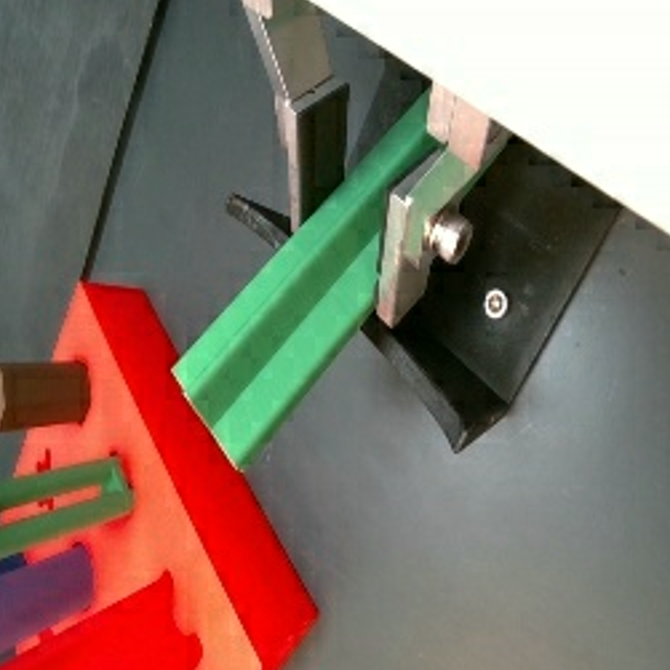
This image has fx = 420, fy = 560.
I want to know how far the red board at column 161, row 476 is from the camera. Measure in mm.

It's roughly 238 mm from the lens.

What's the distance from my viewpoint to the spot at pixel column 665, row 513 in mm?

That's 158 mm.

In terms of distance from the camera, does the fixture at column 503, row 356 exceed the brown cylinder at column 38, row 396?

no

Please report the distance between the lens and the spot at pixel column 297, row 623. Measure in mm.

Somewhere near 225 mm.

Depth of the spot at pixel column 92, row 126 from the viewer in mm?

The spot at pixel column 92, row 126 sits about 332 mm away.

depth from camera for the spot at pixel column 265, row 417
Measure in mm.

Close to 136 mm.

